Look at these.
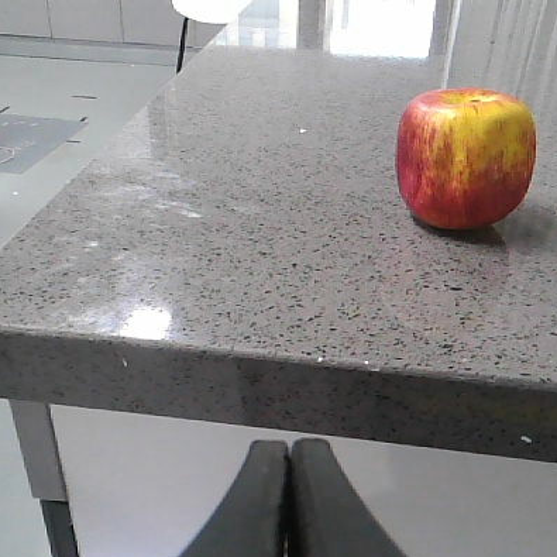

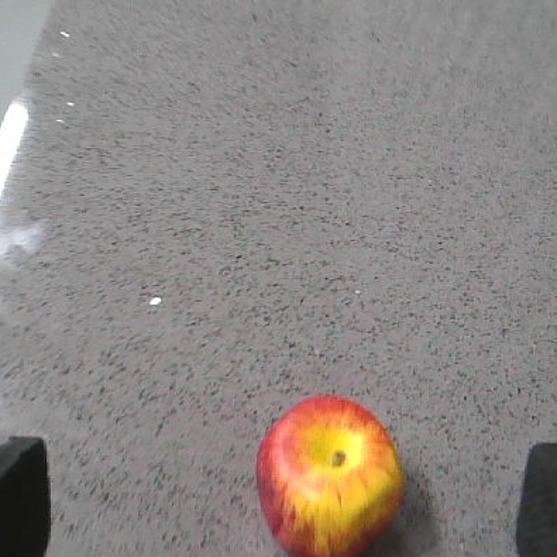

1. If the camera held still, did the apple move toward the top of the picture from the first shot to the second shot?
no
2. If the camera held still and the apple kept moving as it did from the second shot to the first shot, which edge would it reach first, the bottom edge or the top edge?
the top edge
